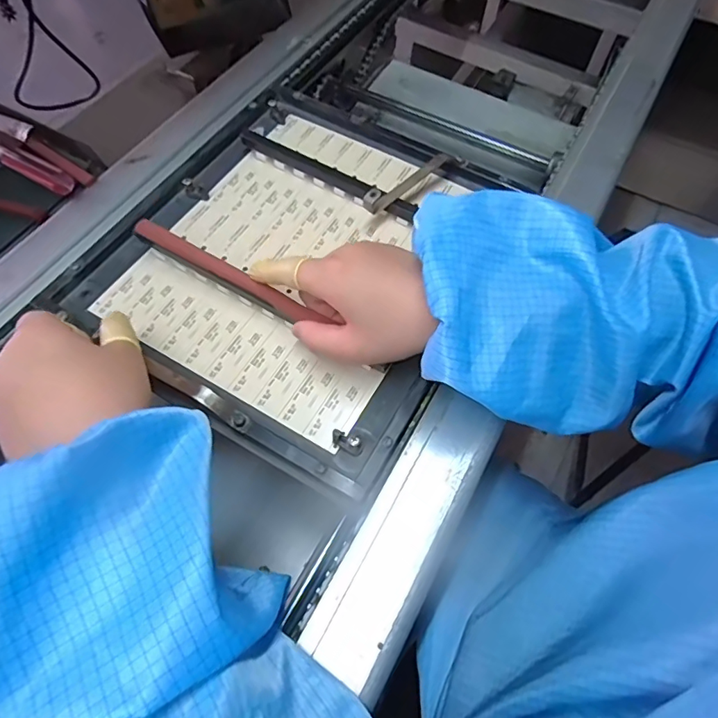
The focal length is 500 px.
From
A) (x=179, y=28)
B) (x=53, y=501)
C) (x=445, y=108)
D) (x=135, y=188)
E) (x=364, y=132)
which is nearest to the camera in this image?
(x=53, y=501)

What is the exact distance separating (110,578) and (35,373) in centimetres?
11.0

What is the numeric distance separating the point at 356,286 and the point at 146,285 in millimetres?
179

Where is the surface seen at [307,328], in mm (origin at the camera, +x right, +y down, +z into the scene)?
(-34, -20, 329)

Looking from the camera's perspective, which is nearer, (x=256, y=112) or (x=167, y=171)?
(x=167, y=171)

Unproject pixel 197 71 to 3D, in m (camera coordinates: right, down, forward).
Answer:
(-0.187, -0.333, 0.580)

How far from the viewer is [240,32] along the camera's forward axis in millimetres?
610

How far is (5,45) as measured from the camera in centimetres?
73.8

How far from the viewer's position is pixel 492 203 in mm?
295

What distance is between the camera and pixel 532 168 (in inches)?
22.44

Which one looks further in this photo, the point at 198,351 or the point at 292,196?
the point at 292,196

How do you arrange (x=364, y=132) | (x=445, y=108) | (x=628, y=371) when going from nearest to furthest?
(x=628, y=371) < (x=364, y=132) < (x=445, y=108)

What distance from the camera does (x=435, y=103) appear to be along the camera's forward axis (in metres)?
0.656

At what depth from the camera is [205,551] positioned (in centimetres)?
20.3

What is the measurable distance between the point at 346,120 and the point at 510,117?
0.982ft

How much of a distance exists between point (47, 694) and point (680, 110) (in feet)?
7.584

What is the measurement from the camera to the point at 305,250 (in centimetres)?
39.7

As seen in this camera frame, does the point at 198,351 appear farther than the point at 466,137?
No

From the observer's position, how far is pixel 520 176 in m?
0.594

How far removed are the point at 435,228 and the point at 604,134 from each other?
293 millimetres

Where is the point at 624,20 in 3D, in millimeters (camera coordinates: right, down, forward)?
(416, -530, 782)

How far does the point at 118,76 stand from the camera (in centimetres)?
161.6

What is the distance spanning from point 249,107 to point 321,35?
0.477ft
